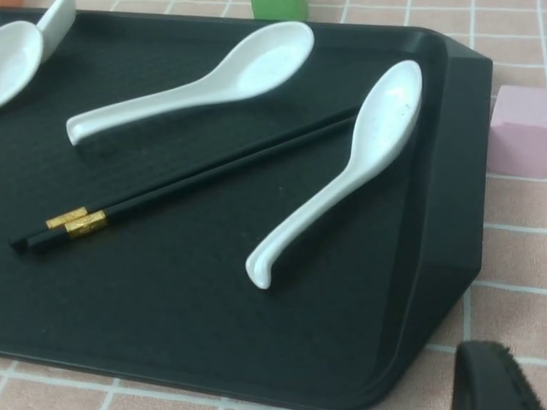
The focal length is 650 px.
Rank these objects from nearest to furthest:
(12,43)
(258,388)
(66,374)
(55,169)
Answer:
(258,388) < (66,374) < (55,169) < (12,43)

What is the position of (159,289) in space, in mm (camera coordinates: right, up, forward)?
(-56, -41, 316)

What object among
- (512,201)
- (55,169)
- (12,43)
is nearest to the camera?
(512,201)

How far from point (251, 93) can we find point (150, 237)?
0.433 feet

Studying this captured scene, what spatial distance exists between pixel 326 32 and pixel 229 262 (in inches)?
8.52

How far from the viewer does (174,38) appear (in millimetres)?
505

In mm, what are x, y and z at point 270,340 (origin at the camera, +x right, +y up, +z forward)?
(-1, -60, 283)

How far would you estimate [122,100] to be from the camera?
1.489 feet

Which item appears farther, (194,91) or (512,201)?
(194,91)

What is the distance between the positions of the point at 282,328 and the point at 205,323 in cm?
3.6

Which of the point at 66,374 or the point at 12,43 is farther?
the point at 12,43

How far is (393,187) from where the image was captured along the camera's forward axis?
35.0 centimetres

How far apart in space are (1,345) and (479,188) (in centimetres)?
22.1

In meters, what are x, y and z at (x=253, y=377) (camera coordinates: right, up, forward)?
(-0.008, -0.073, 0.271)

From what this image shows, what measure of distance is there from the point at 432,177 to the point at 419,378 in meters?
0.096

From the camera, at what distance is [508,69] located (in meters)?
0.434

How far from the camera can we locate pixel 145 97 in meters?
0.415

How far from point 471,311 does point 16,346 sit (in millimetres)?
198

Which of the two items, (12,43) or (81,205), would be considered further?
(12,43)

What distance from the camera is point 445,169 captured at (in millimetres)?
308

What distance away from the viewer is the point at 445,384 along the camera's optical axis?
0.847ft

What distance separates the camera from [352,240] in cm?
32.4

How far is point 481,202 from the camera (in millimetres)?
287
